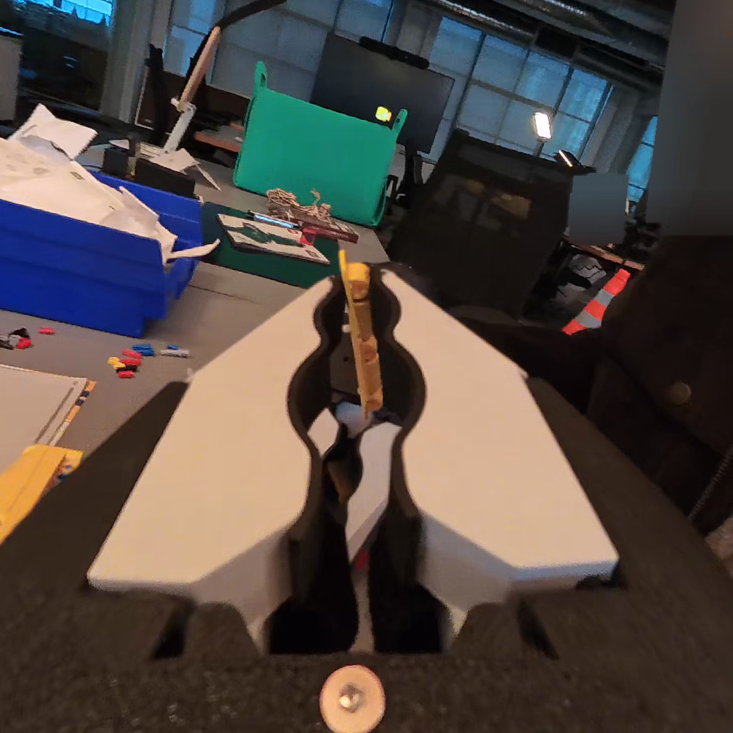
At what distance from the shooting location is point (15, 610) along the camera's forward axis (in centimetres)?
6.3

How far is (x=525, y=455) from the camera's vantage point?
3.22 inches

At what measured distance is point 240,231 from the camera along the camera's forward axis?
0.968 m

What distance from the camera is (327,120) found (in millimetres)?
1319

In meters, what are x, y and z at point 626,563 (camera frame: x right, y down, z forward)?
(0.032, 0.024, 0.068)

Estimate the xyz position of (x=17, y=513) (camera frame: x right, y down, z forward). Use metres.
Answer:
(-0.150, 0.062, 0.236)

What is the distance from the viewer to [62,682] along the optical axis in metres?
0.057

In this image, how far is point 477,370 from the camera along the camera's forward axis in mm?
98

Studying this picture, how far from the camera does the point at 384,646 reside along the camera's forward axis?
11.34 inches

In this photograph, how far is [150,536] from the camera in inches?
2.77

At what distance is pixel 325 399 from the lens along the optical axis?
110 mm
